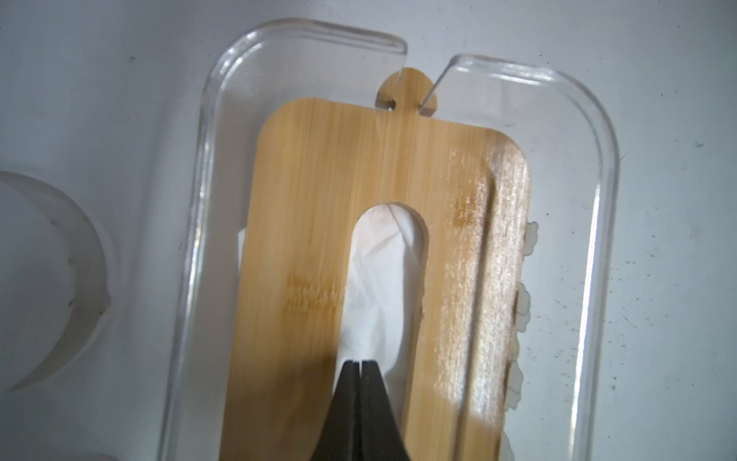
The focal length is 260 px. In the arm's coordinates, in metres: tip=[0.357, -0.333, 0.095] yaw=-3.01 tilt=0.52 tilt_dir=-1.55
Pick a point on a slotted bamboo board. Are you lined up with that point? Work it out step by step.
Slotted bamboo board: at (341, 157)
Spot straight below the gripper: (356, 310)
Offset right in the picture ≈ -0.008 m
Offset up in the picture ≈ 0.075 m
Picture right, in the arm's axes = (cos(yaw), sin(yaw)) = (cos(-3.01), sin(-3.01)) = (-0.991, -0.131)
Picture up, in the arm's axes = (-sin(yaw), cos(yaw)) = (0.131, -0.991)
Move = offset right · picture right + offset up · picture up = -0.008 · (-0.991, -0.131) + 0.075 · (0.131, -0.991) = (0.018, -0.073) m
New position = tip + move = (0.357, -0.333) + (0.018, -0.073) = (0.375, -0.406) m
Length of the move = √(0.018² + (-0.073)²) = 0.075 m
Lined up (within 0.02 m)? 0.075 ≥ 0.02, so no
